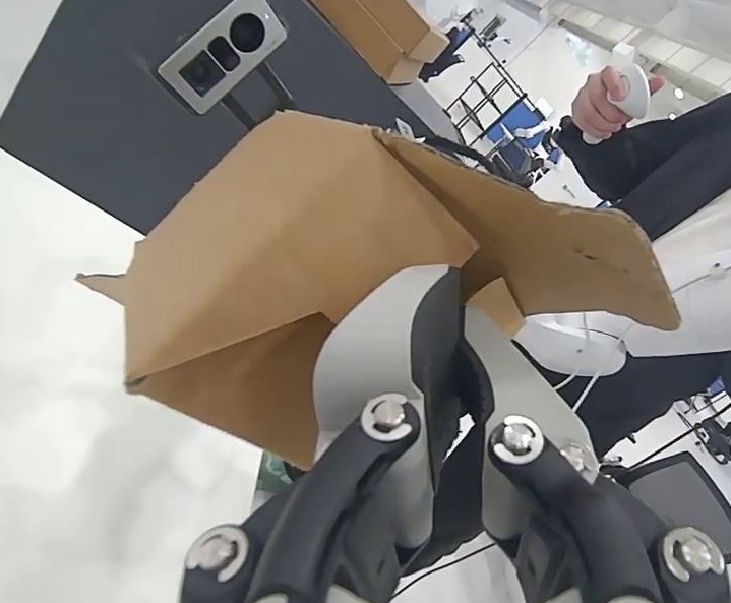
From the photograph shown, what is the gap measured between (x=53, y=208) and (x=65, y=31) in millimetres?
588

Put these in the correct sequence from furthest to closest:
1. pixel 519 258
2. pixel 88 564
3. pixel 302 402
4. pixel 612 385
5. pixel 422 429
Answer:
pixel 612 385 → pixel 88 564 → pixel 302 402 → pixel 519 258 → pixel 422 429

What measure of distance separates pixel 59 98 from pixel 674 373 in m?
1.17

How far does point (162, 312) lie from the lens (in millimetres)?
137

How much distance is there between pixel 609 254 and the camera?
0.10 metres

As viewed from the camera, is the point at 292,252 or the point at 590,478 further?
the point at 292,252

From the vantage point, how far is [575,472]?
2.94 inches

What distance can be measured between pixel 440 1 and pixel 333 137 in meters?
0.91

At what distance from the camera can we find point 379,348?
3.91 inches

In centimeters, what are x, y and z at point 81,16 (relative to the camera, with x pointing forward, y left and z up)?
(91.1, 48.8, 49.0)

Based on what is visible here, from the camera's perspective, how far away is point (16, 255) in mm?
476

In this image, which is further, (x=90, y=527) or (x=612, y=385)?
(x=612, y=385)

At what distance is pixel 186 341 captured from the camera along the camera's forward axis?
0.13 m

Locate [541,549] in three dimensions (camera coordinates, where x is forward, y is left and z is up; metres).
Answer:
(0.075, -0.028, -0.041)

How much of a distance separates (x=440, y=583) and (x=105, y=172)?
139.7cm

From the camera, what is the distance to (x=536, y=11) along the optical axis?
229.67 inches

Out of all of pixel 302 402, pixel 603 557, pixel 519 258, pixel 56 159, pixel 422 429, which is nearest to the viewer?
pixel 603 557

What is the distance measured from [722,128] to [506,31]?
5875mm

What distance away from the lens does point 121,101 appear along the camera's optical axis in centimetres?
99.1

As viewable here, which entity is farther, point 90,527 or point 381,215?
point 90,527

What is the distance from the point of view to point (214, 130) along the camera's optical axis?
1.02 meters

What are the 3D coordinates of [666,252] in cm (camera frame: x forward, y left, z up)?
(58.8, -39.8, 6.6)

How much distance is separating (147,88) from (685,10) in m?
7.08
